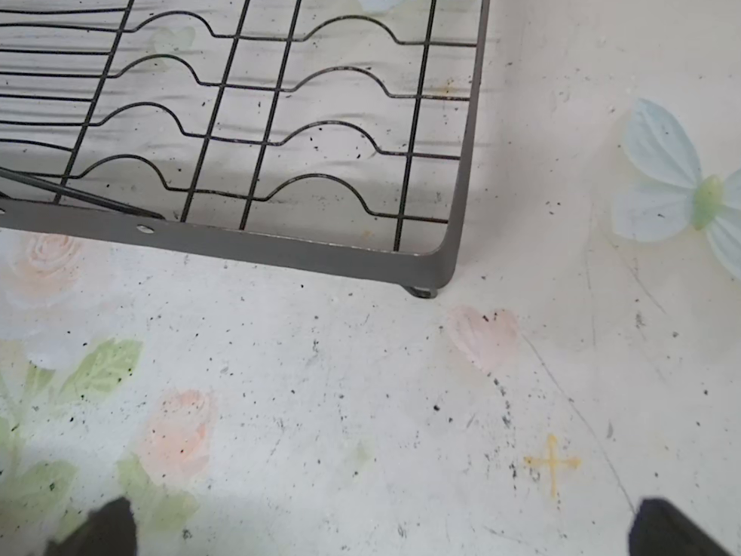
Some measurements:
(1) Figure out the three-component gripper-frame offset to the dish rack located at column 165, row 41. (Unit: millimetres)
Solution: Estimate: 144 mm left, 46 mm up and 303 mm forward.
